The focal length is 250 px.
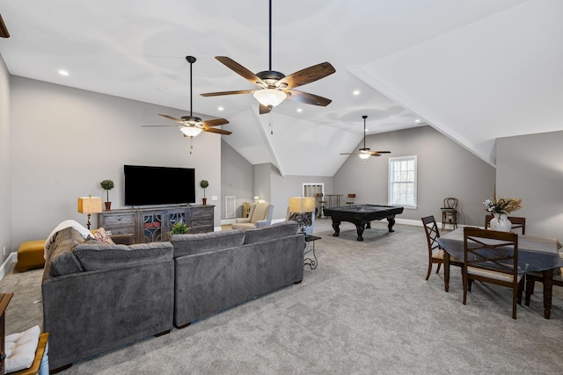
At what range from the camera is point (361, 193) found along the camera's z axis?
9.88 meters

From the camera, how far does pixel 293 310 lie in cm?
278

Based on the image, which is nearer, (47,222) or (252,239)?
(252,239)

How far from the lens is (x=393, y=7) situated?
2711 millimetres

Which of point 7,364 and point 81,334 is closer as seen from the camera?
point 7,364

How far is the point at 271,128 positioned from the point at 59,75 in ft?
14.8

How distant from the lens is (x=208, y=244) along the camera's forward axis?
261cm

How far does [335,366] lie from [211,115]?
6.46 metres

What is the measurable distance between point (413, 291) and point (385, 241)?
287 centimetres

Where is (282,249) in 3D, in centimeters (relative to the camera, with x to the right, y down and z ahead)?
(2, 81, 324)

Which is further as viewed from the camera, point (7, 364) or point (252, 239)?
point (252, 239)

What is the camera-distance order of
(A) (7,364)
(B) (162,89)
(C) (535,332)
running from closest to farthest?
(A) (7,364)
(C) (535,332)
(B) (162,89)

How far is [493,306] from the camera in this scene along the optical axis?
2.85 meters

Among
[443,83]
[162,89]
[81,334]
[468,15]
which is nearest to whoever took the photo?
[81,334]

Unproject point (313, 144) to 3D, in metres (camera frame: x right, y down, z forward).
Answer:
(1.10, -1.47, 8.55)

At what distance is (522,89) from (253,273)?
16.2 ft

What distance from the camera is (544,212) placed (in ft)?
16.1

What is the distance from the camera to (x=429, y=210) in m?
8.19

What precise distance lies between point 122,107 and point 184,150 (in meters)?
1.57

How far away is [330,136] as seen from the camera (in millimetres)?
8656

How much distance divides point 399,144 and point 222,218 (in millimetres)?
6770

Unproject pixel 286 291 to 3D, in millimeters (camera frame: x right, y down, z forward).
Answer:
(63, 1353, 3270)

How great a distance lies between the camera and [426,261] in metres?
4.53
